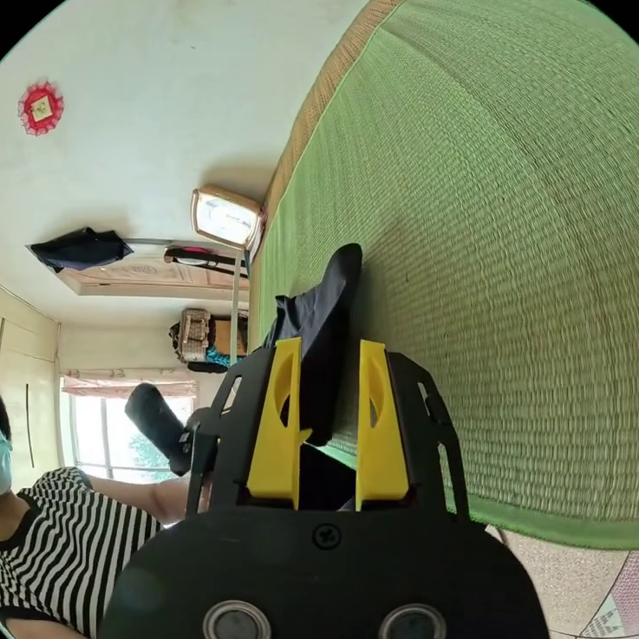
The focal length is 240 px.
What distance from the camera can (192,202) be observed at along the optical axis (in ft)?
3.005

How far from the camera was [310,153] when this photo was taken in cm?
51.9

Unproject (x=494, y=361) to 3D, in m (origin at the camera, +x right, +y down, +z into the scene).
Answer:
(0.107, 0.023, 0.123)

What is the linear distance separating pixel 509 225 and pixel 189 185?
1.123 m

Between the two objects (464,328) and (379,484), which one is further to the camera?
(464,328)

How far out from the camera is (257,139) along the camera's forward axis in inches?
28.29

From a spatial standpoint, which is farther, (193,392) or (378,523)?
(193,392)

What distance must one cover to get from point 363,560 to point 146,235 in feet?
5.151

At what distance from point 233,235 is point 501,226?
1.220 metres

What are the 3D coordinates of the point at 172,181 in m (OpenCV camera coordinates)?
(-0.602, -0.583, 0.824)

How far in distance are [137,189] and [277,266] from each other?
78.3cm

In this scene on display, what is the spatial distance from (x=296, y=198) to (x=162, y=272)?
1543mm

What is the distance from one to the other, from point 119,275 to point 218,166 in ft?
4.758

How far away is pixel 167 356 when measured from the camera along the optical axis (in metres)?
2.578

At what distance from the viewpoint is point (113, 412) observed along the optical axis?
2308 mm

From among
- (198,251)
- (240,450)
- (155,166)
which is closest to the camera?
(240,450)

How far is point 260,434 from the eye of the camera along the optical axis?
0.229 feet

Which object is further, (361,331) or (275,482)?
(361,331)

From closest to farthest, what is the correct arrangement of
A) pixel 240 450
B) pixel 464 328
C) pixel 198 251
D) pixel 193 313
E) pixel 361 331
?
1. pixel 240 450
2. pixel 464 328
3. pixel 361 331
4. pixel 198 251
5. pixel 193 313

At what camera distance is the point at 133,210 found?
916 mm

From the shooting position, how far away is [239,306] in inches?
91.34

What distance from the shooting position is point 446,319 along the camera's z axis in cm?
16.3

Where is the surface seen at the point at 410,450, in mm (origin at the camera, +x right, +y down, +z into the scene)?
(28, 39, 64)
